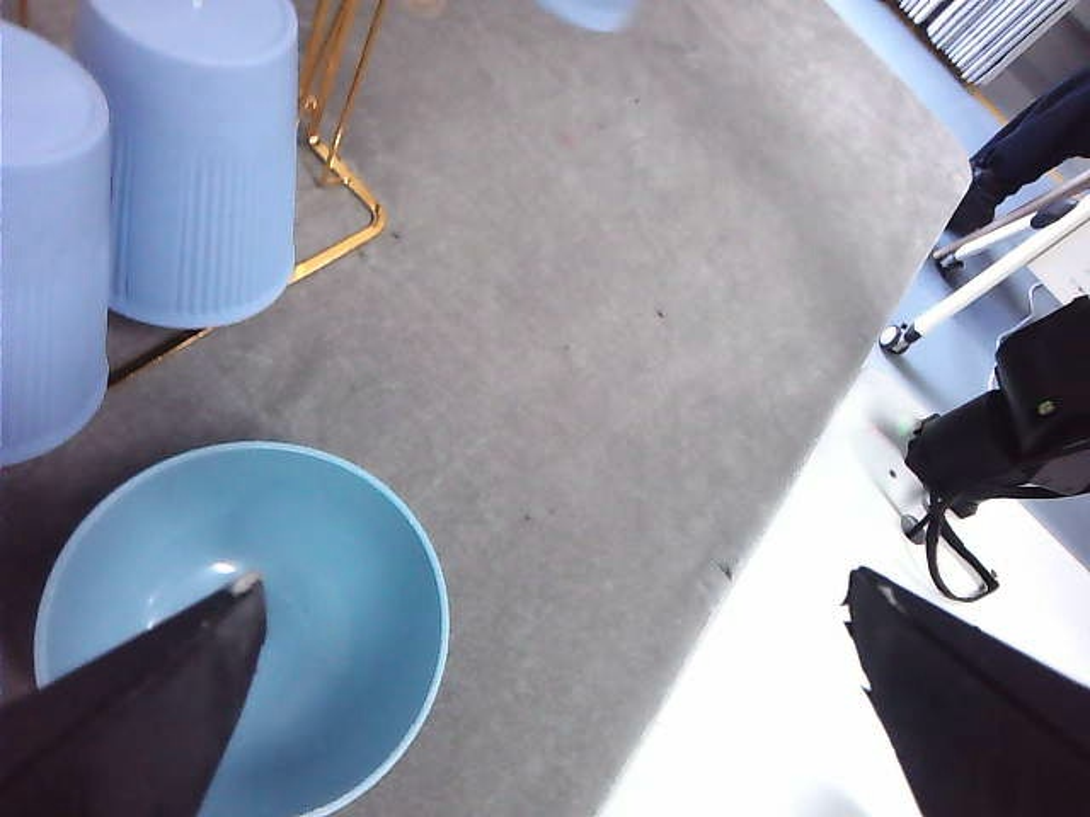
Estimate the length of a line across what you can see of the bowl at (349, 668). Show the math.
True size ≈ 12.1 cm
Opposite edges: (105, 499), (408, 744)
Size in pixels = √((408 − 105)² + (744 − 499)²) = 390 px
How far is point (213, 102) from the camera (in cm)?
22.4
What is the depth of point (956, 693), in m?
0.09
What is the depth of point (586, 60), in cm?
56.2
